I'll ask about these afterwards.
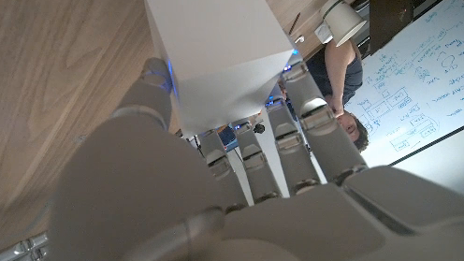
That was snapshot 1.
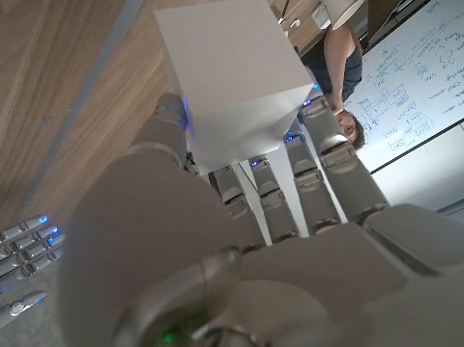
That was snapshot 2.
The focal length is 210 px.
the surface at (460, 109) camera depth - 1.49 meters
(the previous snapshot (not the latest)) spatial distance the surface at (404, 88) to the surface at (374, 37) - 1.29 meters
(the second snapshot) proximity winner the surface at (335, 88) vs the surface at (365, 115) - the surface at (335, 88)
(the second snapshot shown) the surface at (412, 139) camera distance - 1.63 meters
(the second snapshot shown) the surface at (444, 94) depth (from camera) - 1.50 meters
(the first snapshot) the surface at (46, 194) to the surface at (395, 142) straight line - 2.12 meters
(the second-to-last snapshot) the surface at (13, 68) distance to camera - 0.17 meters
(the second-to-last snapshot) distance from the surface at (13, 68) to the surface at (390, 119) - 2.09 meters
